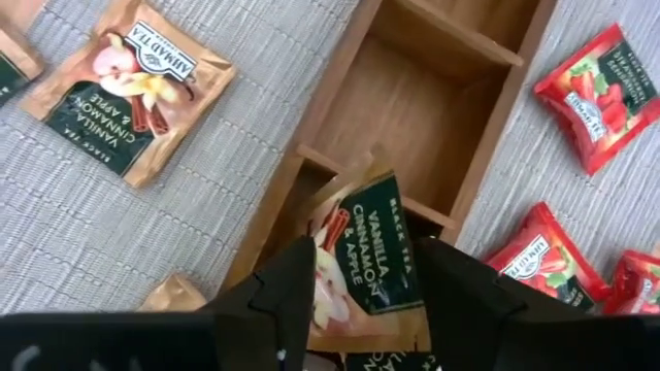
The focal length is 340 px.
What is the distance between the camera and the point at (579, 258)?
19.4 centimetres
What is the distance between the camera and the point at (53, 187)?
15.7 centimetres
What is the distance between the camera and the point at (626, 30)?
20.8 centimetres
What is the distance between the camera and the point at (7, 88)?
15.3 centimetres
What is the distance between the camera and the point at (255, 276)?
7.3 centimetres
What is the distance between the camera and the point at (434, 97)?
18.4 centimetres
